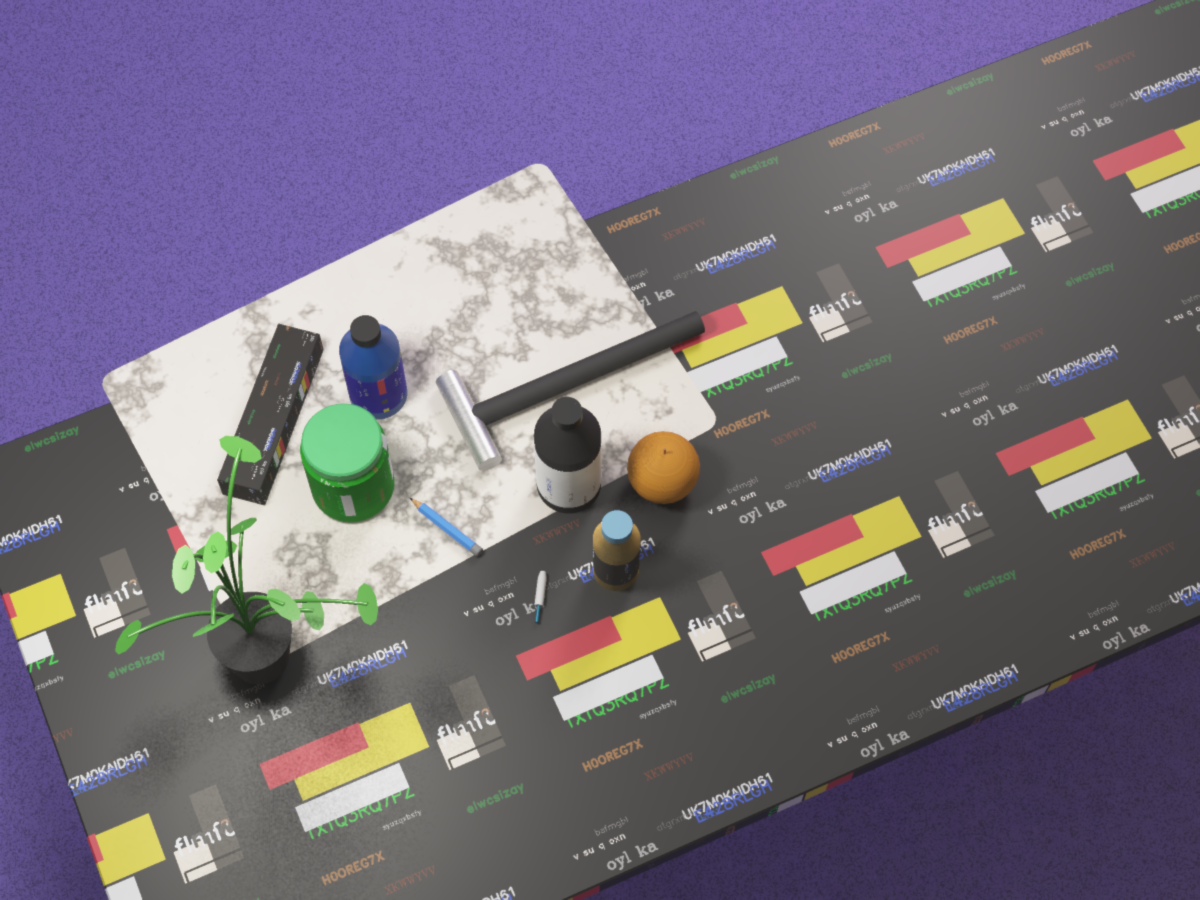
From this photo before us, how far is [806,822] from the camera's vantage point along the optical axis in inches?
105.46

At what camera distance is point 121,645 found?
1.913 metres

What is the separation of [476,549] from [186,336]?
0.403m

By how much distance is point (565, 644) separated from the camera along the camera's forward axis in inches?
83.55

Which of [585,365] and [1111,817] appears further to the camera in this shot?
[1111,817]

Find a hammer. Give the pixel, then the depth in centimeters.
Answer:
[551,384], 221.8 centimeters

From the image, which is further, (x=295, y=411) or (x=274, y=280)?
(x=274, y=280)

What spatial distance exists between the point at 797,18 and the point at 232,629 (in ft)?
5.118

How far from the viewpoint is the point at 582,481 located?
2118mm

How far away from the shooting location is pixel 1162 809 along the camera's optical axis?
268.7 cm

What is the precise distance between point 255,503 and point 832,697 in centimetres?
62.0

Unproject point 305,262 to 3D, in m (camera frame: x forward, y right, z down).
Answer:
(3.022, -0.419, -0.267)

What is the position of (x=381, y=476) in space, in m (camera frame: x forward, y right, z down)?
(2.118, -0.218, 0.026)

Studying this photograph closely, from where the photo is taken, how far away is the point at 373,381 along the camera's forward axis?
2148 mm

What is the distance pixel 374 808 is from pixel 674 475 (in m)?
0.441

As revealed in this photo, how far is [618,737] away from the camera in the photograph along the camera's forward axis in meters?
2.081

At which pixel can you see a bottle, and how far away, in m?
(616, 551), 2.065 m

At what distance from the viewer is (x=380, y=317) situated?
227.9 centimetres

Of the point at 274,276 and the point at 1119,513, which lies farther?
the point at 274,276
